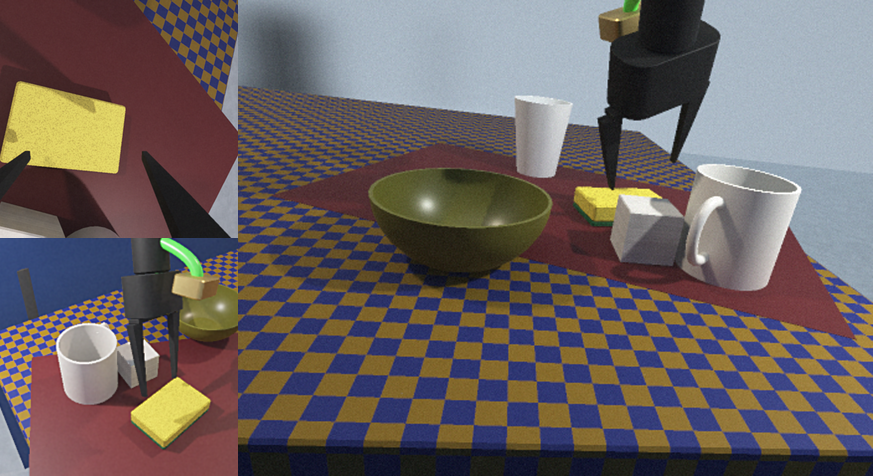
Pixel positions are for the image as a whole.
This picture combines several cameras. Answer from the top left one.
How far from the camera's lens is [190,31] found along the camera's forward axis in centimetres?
29.1

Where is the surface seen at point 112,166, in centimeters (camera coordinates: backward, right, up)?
(-18.5, -0.7, -4.6)

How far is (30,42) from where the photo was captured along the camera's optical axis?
0.188 m

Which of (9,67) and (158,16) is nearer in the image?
(9,67)

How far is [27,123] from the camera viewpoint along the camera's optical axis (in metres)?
0.155

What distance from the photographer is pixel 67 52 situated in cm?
20.3

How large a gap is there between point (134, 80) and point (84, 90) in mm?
66

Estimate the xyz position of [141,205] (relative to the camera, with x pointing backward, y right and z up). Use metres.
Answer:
(-0.224, 0.026, -0.100)

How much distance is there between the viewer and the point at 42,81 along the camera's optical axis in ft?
0.620

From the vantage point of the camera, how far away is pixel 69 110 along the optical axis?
0.564ft

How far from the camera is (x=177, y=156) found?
0.255m

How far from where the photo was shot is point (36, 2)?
0.638 ft

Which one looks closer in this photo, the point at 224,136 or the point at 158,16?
the point at 158,16

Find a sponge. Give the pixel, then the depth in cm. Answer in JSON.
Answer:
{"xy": [63, 129], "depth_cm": 16.8}

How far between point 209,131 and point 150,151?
4.15 inches

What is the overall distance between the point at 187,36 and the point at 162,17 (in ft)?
0.154

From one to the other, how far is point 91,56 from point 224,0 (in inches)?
10.62
